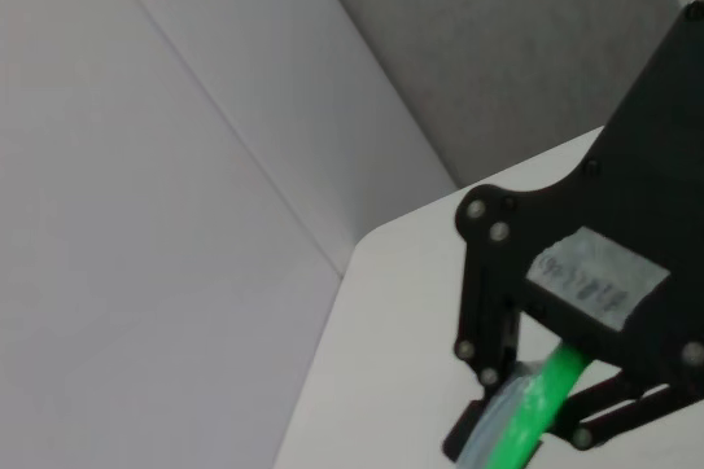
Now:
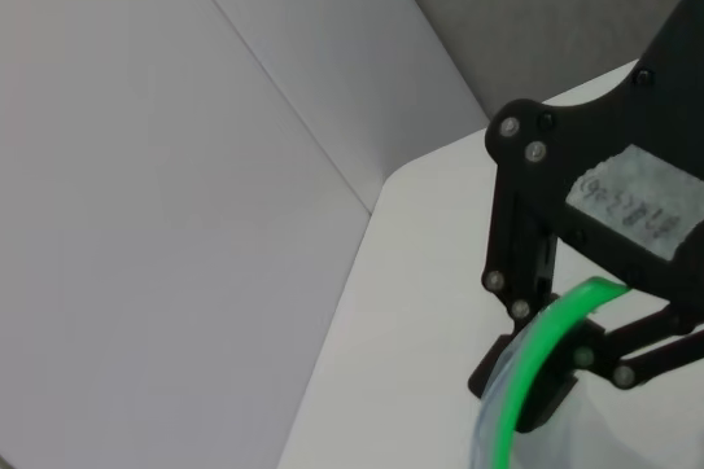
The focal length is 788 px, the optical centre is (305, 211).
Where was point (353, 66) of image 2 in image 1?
[324, 132]
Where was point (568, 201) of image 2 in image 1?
[528, 277]
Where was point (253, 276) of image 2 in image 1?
[228, 338]
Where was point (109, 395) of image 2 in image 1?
[85, 460]
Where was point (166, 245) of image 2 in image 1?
[143, 308]
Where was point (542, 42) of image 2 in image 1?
[504, 109]
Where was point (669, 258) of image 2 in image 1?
[619, 329]
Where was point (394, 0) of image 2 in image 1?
[363, 69]
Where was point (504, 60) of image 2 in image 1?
[469, 126]
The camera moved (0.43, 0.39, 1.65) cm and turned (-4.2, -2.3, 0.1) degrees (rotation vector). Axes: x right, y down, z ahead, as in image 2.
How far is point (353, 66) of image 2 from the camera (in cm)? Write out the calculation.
Match in image 1: (324, 132)
Lens distortion: small
Corrected for the turn = (324, 132) rotated by (4.2, 2.3, -0.1) degrees = (356, 73)
Parallax in y = 73 − 66 = 7 px, too small to triangulate
Depth by eye ≈ 77.4 cm
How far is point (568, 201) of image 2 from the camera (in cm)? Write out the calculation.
Match in image 1: (528, 277)
Lens distortion: small
Corrected for the turn = (528, 277) rotated by (4.2, 2.3, -0.1) degrees = (562, 219)
Parallax in y = 219 − 201 = 18 px
Pixels from centre = 219 − 211 = 8 px
Depth = (focal length × move down − pixels from centre × move ahead) ÷ parallax = (788 × 0.39 − 8 × 1.65) ÷ 18 = (307.32 − 13.2) ÷ 18 = 294.12 ÷ 18 = 16.3 cm
